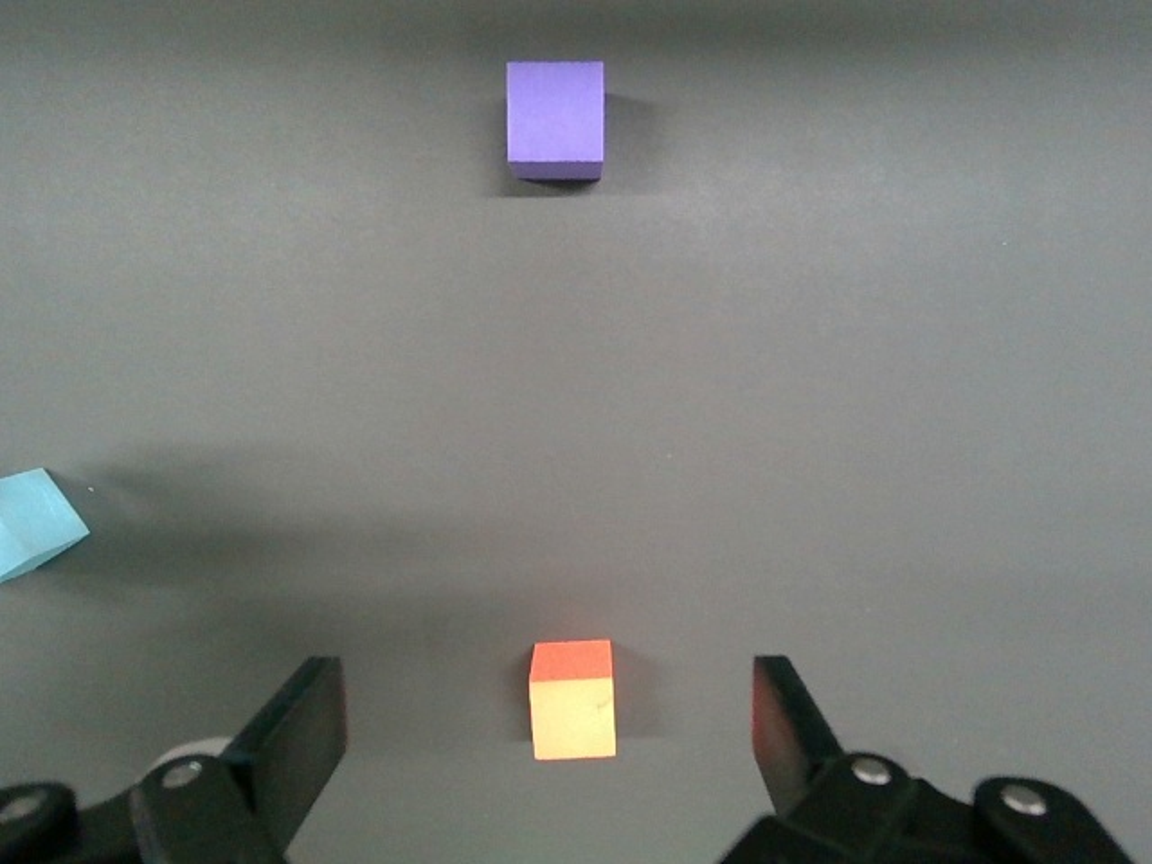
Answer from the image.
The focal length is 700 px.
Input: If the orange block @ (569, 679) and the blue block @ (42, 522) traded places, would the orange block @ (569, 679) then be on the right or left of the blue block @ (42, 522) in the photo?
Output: left
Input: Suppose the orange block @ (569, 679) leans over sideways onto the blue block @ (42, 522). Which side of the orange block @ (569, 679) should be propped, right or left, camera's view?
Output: left
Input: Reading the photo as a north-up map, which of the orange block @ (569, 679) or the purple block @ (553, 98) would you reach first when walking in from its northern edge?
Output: the purple block
